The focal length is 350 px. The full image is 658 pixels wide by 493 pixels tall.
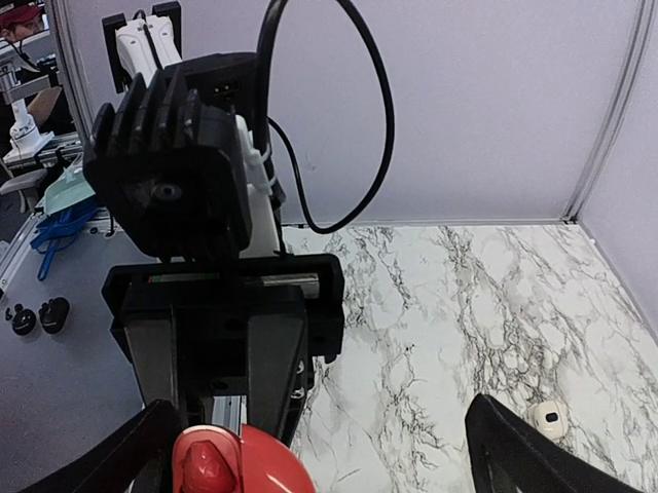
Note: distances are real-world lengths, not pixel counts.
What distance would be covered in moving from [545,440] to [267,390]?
8.1 cm

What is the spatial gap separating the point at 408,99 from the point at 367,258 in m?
0.273

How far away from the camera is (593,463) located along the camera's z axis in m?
0.301

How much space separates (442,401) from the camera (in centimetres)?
39.3

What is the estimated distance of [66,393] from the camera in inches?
14.62

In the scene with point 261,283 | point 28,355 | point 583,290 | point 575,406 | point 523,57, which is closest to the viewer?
point 261,283

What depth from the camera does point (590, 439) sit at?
32.7cm

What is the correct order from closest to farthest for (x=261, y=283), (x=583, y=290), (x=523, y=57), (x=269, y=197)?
1. (x=261, y=283)
2. (x=269, y=197)
3. (x=523, y=57)
4. (x=583, y=290)

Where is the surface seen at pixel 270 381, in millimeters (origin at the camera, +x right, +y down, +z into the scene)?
(-16, 44, 107)

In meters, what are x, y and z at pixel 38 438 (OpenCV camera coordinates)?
(-0.375, 0.258, 0.316)

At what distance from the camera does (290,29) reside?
45.6 cm

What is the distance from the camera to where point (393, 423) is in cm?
37.4

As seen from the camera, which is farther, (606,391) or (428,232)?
(428,232)

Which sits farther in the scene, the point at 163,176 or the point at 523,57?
the point at 523,57

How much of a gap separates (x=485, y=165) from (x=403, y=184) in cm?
17.3

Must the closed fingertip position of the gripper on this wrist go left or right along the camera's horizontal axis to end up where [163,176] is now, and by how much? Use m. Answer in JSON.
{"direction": "left", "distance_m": 0.035}

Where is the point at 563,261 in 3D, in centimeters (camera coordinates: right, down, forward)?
(47.0, 3.3, 57.3)

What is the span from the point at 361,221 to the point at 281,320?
558mm

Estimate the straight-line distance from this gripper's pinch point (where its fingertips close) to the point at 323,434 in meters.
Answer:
0.318

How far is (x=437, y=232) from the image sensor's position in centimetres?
62.4

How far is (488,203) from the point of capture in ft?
2.271

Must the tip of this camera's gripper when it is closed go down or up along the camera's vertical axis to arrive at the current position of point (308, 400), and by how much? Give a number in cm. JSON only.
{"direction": "down", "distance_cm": 13.5}

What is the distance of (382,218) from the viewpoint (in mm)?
684

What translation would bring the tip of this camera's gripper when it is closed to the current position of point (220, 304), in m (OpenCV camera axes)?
(-0.037, -0.030, 0.028)

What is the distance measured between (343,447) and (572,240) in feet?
2.016

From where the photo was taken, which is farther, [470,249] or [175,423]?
[470,249]

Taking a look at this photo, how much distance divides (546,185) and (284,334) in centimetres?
77.0
